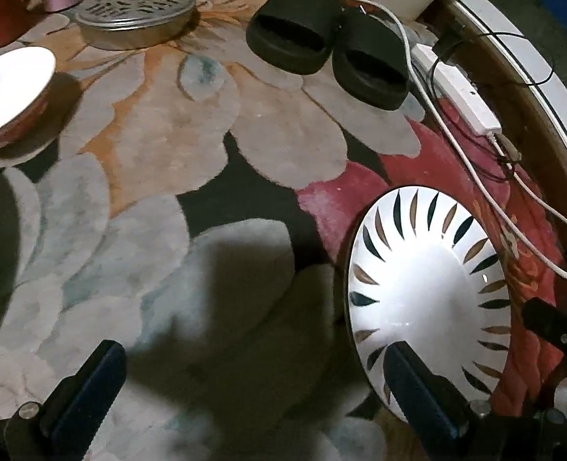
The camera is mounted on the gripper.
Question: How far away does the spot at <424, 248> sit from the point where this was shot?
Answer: 255 mm

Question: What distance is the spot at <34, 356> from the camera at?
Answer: 136 mm

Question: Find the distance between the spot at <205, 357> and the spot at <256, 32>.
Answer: 316 mm

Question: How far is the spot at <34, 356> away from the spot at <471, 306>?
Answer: 359 mm

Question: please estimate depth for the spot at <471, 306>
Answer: 251 mm

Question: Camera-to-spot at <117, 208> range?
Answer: 192 mm

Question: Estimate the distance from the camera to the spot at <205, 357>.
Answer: 175 mm

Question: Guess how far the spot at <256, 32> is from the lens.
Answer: 287 mm

